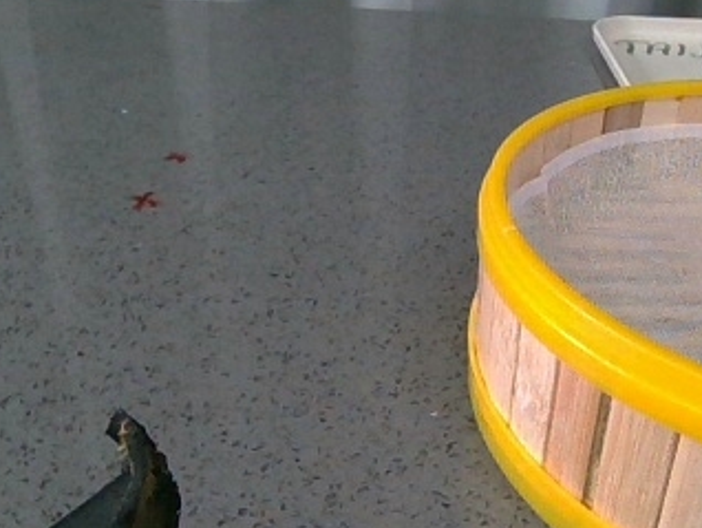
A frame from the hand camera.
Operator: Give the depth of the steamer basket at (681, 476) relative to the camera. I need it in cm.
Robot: 18.8cm
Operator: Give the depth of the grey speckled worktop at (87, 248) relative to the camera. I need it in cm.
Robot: 36.7cm
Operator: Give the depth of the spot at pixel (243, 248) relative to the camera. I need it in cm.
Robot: 36.4cm
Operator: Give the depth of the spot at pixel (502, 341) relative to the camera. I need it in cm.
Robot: 23.5cm
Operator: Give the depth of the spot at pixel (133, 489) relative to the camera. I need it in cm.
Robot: 8.9cm
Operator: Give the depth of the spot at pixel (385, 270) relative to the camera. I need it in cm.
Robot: 34.7cm
